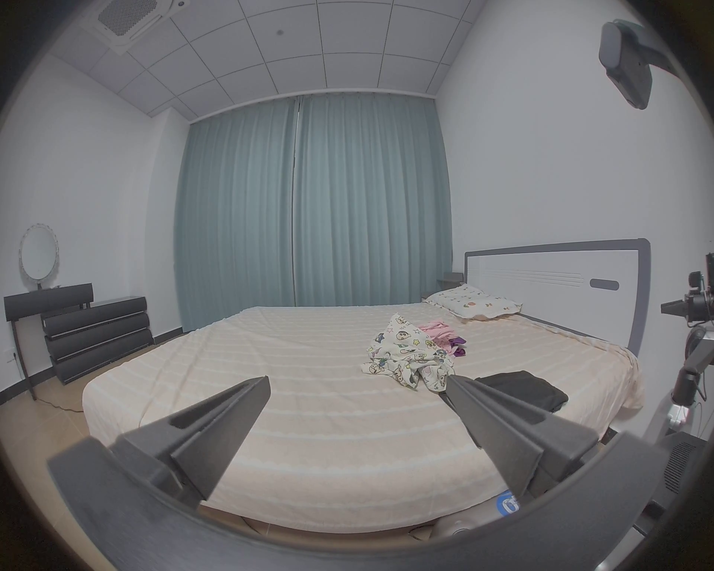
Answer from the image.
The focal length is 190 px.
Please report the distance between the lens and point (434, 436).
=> About 0.31 metres
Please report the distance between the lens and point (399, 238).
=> About 1.93 metres
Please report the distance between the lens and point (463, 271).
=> About 1.71 metres
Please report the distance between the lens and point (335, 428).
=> About 0.36 metres
